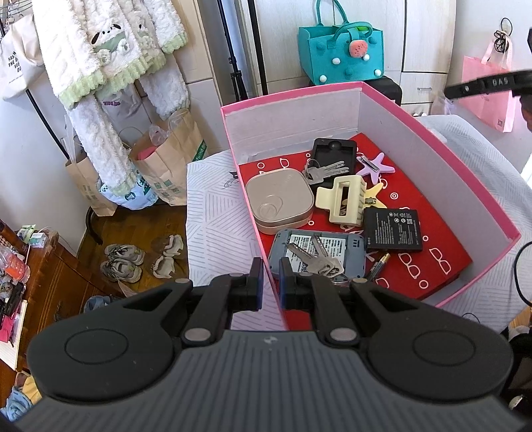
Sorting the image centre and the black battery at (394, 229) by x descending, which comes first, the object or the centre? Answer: the object
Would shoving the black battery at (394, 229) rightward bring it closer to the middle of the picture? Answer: no
